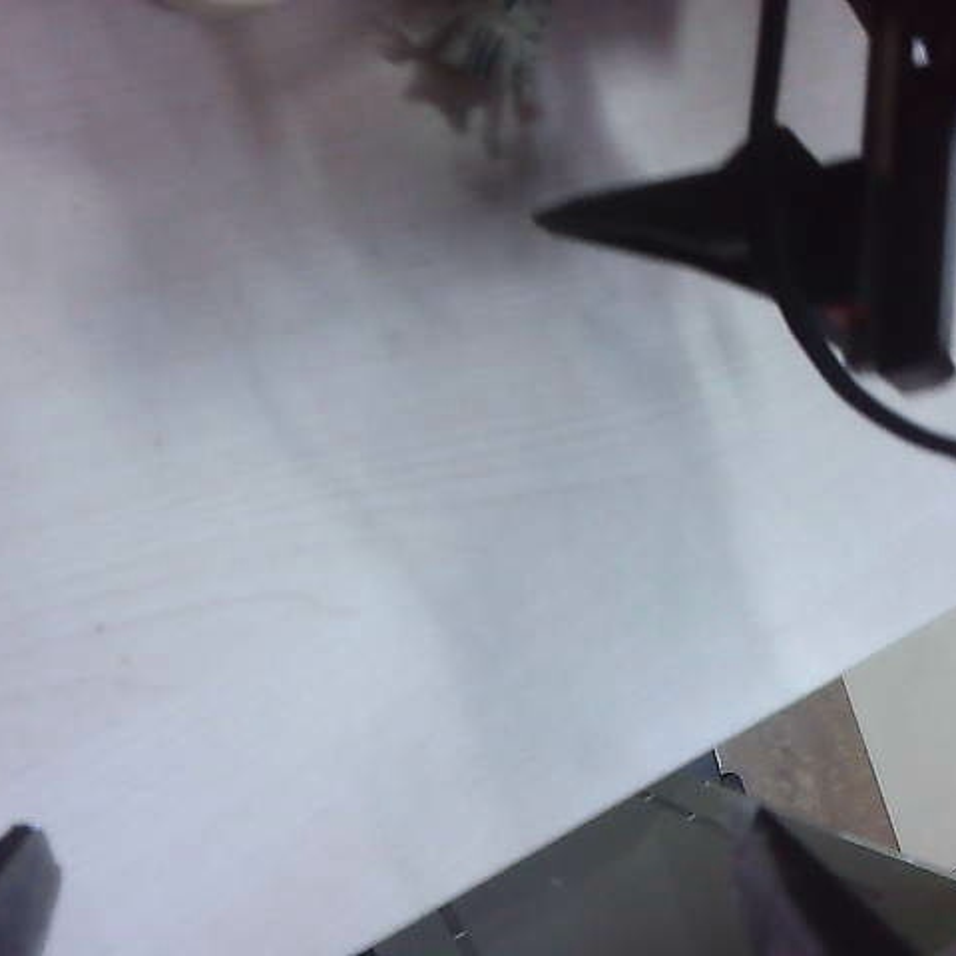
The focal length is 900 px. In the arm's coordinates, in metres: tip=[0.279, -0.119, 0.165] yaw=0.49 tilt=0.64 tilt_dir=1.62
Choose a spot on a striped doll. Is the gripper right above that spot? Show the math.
Striped doll: pixel (477, 48)
Where the gripper would land: (264, 664)
Gap right in the picture ≈ 0.047 m
Gap up in the picture ≈ 0.163 m
Picture right, in the arm's axes = (cos(yaw), sin(yaw)) = (cos(0.49), sin(0.49)) = (0.882, 0.471)
Picture up, in the arm's axes = (-sin(yaw), cos(yaw)) = (-0.471, 0.882)
Move = gap right × picture right + gap up × picture up = 0.047 × (0.882, 0.471) + 0.163 × (-0.471, 0.882) = (-0.035, 0.166) m
Target = tip + move = (0.279, -0.119) + (-0.035, 0.166) = (0.244, 0.047) m
Length of the move = √((-0.035)² + 0.166²) = 0.170 m
Lined up (within 0.02 m)? 0.170 ≥ 0.02, so no
